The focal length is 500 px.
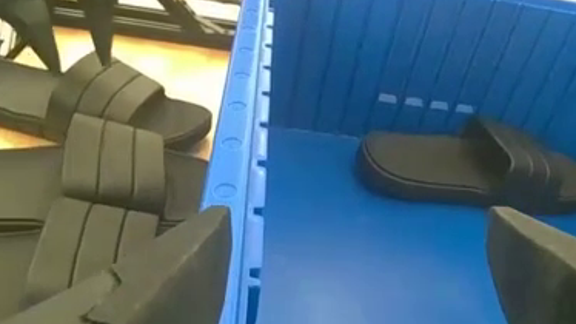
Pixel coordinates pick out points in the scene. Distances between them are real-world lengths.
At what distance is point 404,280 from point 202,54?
450mm

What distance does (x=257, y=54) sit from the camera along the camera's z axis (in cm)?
30.2

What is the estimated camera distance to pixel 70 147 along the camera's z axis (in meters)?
0.412

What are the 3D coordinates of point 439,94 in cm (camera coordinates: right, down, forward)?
(17.5, -7.7, 56.5)

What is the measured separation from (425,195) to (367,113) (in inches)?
5.06

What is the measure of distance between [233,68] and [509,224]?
0.209 metres

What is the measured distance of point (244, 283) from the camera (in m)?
0.172

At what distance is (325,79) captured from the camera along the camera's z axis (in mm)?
555

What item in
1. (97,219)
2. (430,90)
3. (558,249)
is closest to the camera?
(558,249)

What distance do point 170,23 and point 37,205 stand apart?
16.37 inches

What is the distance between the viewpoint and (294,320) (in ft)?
1.253

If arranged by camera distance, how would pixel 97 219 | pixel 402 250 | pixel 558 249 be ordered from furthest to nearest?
pixel 402 250
pixel 97 219
pixel 558 249

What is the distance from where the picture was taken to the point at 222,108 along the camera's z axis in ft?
0.810

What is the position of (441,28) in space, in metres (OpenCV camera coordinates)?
(0.163, -0.141, 0.521)

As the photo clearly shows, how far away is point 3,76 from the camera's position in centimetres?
56.0

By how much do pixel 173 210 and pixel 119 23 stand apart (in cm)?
41.2

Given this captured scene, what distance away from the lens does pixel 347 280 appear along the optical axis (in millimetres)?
420

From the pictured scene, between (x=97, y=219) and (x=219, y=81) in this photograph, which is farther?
(x=219, y=81)

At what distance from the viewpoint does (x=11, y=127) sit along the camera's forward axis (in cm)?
52.8

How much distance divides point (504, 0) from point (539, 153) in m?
0.167

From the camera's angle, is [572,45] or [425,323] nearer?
[425,323]

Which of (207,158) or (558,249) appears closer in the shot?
(558,249)

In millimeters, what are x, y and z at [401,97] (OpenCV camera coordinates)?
(131, -73, 567)
